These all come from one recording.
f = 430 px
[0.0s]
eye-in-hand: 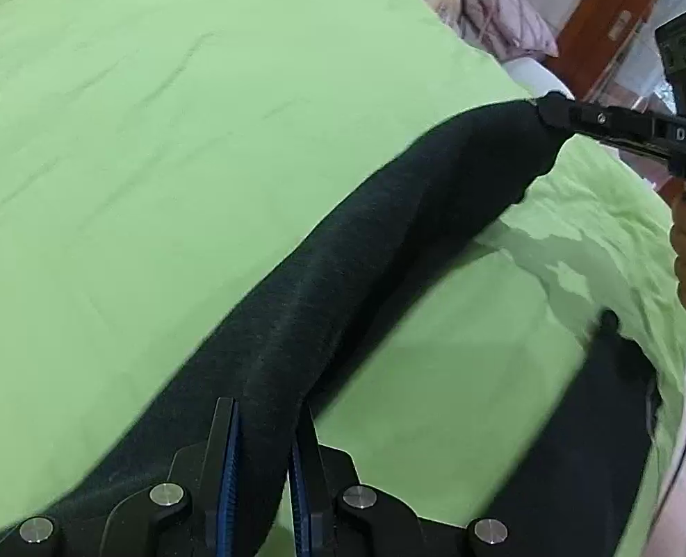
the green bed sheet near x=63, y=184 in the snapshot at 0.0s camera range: 187 millimeters.
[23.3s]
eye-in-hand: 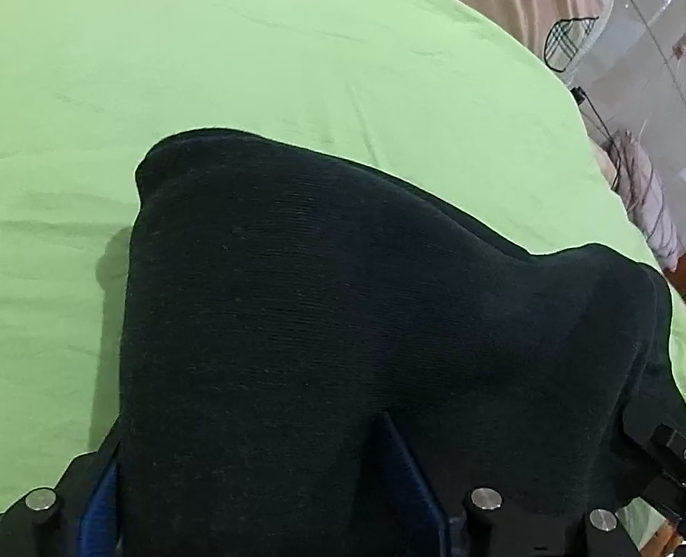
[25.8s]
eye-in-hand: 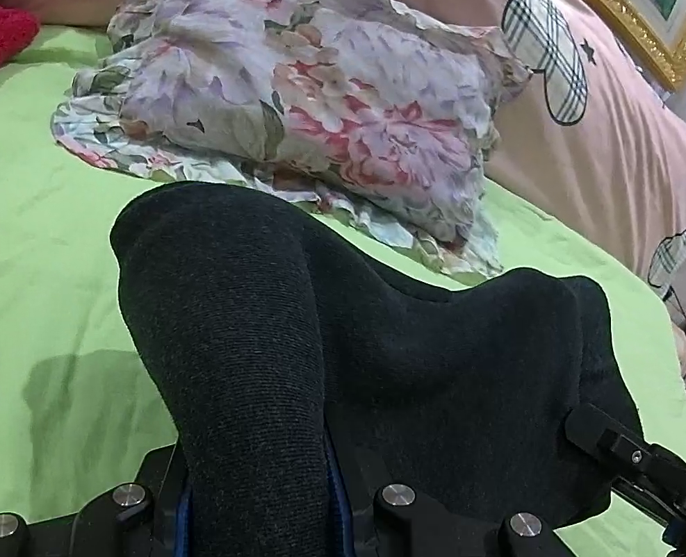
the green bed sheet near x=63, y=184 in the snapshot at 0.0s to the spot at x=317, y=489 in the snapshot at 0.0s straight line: 200 millimeters.
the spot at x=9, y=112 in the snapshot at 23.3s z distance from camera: 137 millimeters.
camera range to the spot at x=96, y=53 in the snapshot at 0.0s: 234 millimeters.
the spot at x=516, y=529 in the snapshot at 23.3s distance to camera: 68 millimeters.
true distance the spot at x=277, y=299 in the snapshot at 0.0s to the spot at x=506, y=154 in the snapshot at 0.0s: 157 millimeters.
